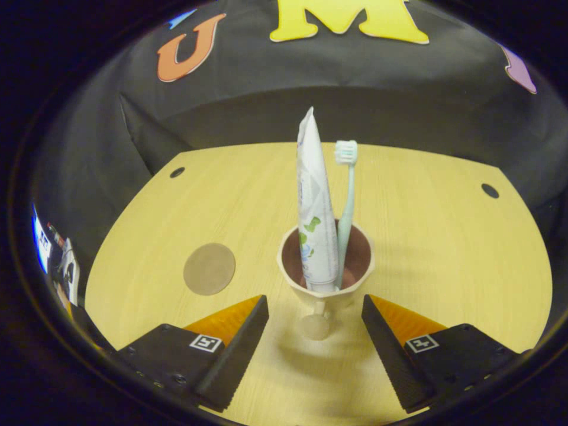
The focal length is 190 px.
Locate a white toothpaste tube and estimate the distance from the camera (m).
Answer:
(314, 200), 0.123 m

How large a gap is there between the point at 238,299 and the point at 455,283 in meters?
0.283

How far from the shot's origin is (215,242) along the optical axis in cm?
28.2

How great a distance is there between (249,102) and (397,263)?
485 millimetres

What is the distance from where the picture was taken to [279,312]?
19.1 centimetres

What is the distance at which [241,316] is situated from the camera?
10.8cm

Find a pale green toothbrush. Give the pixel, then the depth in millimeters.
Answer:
(347,217), 146 millimeters

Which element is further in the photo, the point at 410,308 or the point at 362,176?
the point at 362,176

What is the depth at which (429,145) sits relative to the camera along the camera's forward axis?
0.320 m

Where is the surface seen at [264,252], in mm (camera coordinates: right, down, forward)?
(-27, 60, 252)

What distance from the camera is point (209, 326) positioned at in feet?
0.298

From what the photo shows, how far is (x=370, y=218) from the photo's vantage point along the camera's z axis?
259 mm

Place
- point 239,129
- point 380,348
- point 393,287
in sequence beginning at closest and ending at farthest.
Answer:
point 380,348 → point 393,287 → point 239,129

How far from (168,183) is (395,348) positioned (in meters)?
0.585

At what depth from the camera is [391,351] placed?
60 millimetres

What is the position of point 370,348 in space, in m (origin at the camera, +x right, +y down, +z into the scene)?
(0.084, 0.165, 0.136)

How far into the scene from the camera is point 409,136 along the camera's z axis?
0.327 m

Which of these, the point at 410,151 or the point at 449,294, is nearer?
the point at 449,294

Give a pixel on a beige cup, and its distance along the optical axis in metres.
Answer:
[320, 298], 0.118 metres

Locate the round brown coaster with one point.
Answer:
[208,269]

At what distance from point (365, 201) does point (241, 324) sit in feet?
0.878
